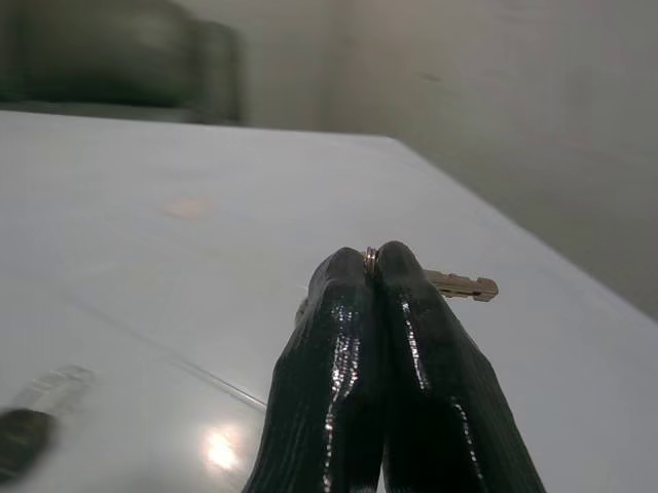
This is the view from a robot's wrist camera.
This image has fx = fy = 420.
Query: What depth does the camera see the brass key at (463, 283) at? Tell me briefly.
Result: Seen from the camera, the brass key at (463, 283) lies at a depth of 0.110 m.
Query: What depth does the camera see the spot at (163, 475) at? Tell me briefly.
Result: Seen from the camera, the spot at (163, 475) lies at a depth of 0.183 m.
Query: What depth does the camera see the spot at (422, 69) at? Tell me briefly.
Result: Seen from the camera, the spot at (422, 69) lies at a depth of 0.924 m.
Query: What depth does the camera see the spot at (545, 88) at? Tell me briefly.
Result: Seen from the camera, the spot at (545, 88) lies at a depth of 0.780 m.
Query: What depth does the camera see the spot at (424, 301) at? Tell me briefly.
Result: Seen from the camera, the spot at (424, 301) lies at a depth of 0.071 m.
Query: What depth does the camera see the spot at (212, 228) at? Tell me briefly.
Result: Seen from the camera, the spot at (212, 228) lies at a depth of 0.395 m.
